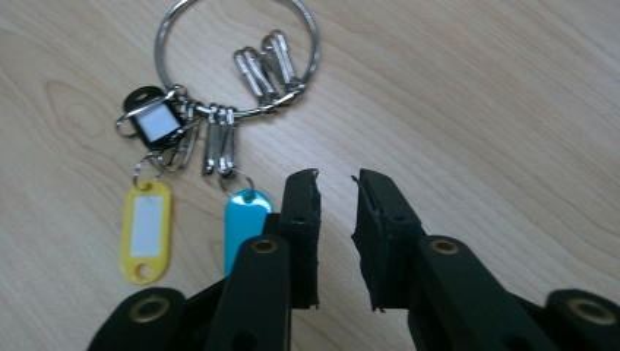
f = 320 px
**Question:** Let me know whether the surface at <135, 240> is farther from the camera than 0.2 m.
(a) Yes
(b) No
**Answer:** (b)

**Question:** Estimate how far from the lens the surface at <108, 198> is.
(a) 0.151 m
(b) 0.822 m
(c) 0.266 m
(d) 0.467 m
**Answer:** (a)

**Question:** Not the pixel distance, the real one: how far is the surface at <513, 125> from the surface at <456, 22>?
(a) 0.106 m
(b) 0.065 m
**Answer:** (b)

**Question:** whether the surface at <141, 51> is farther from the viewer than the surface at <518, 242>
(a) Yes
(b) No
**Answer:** (a)

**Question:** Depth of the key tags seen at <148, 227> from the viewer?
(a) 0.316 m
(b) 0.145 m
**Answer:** (b)

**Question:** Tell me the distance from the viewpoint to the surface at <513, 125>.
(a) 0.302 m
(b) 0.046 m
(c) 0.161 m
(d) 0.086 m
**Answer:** (c)

